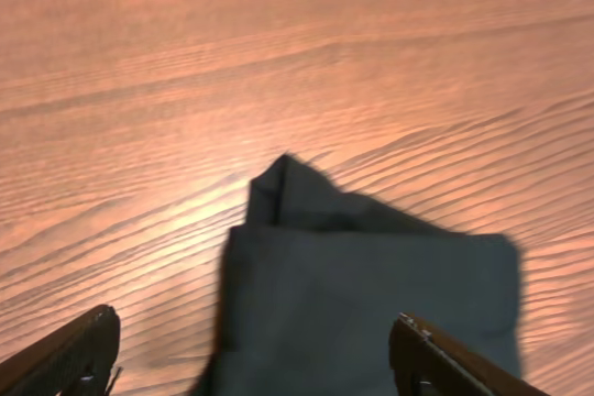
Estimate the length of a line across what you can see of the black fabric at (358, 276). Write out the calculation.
Physical span ≈ 22.4 cm
Opposite edges: (222, 276), (518, 276)
Span in pixels = 518 - 222 = 296 px
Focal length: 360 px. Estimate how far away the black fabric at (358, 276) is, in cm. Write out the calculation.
Distance = focal length * physical span / span in pixels = 360 * 22.4 / 296 = 27.2 cm
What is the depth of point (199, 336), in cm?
24.9
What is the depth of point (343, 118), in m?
0.309
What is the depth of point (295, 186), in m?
0.280
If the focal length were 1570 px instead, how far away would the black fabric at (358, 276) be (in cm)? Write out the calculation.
Distance = focal length * physical span / span in pixels = 1570 * 22.4 / 296 = 118.8 cm
